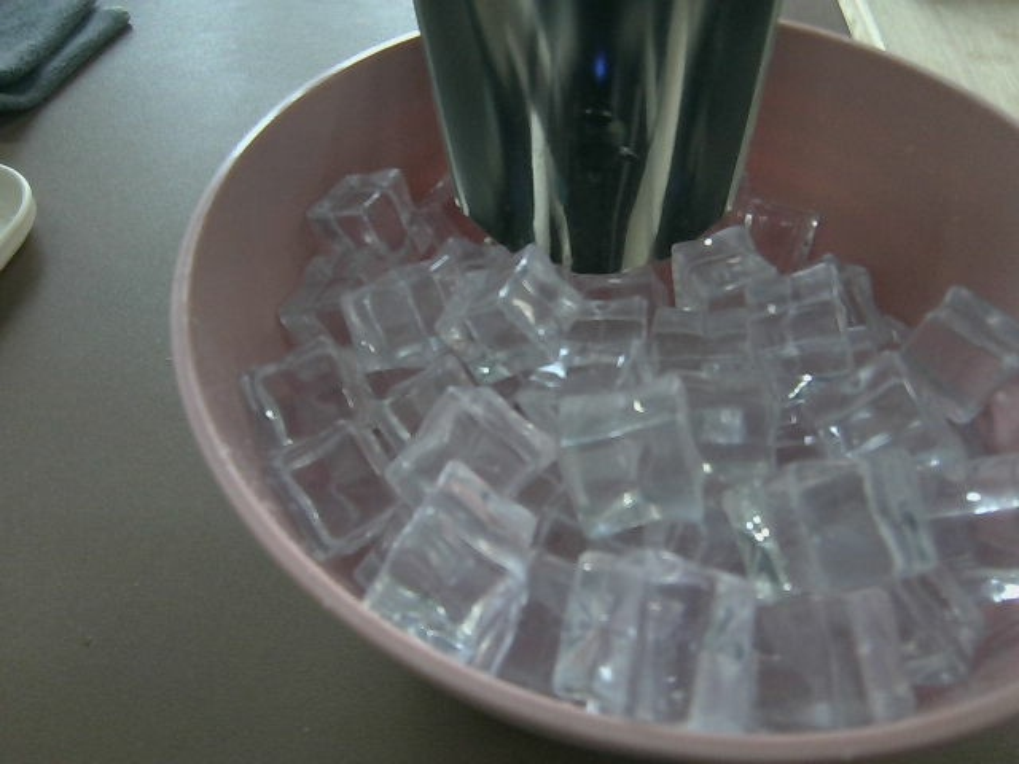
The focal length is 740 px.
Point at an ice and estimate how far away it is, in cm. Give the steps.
Position in the image: (451, 581)
Endpoints: (401, 530), (524, 597)
Size in the image = √((524 − 401)² + (597 − 530)²) = 140 px
True size ≈ 2.4 cm
Depth = focal length × true size ÷ size in the image = 740 × 2.4 ÷ 140 = 12.7 cm
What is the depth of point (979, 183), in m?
0.196
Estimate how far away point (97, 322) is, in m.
0.275
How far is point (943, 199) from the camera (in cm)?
20.6
